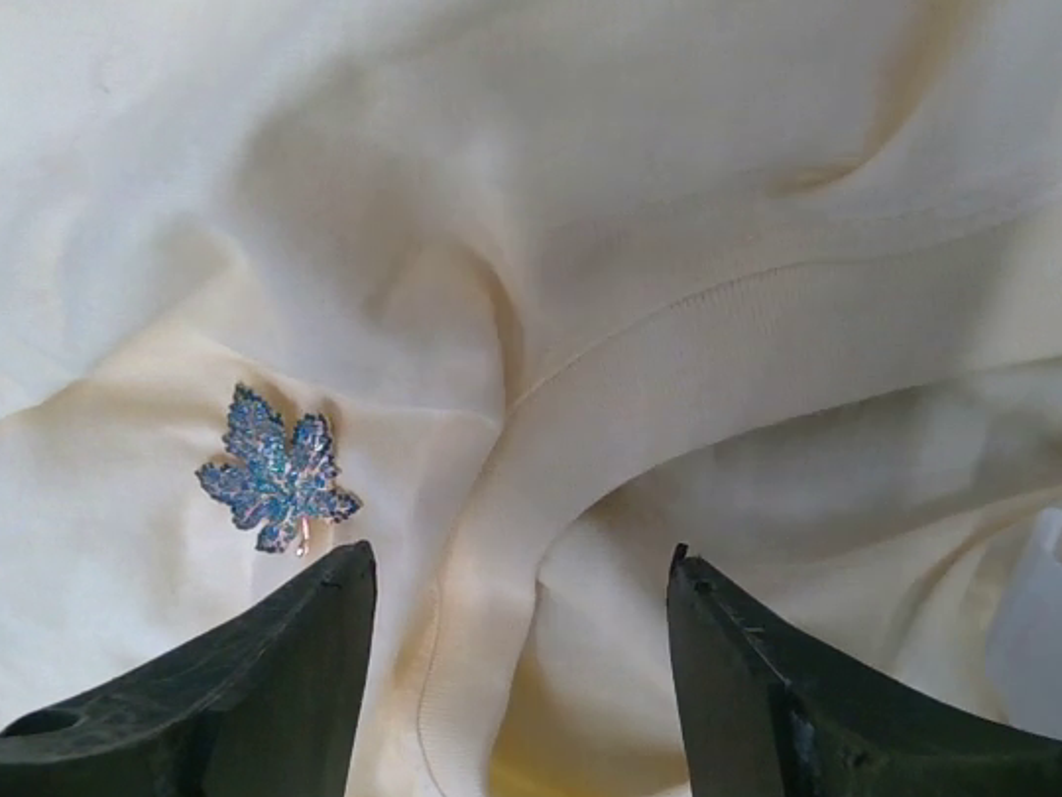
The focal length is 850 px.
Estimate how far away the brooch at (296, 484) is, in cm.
20.4
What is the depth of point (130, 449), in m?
0.196
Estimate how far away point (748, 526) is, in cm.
15.7
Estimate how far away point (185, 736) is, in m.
0.070
